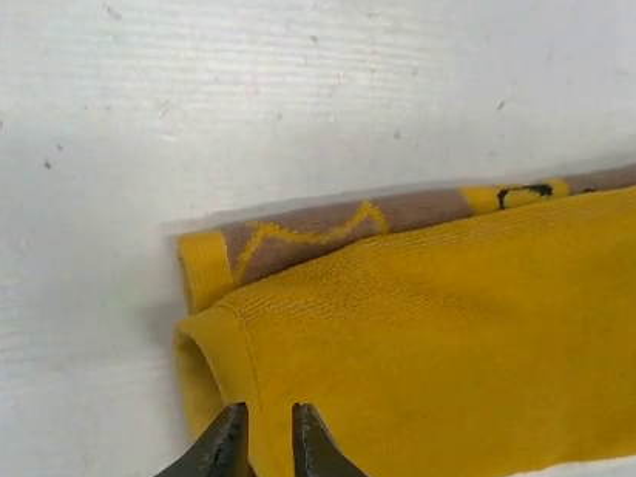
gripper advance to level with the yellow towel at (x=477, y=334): 2 inches
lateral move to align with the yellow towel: right: 3 inches
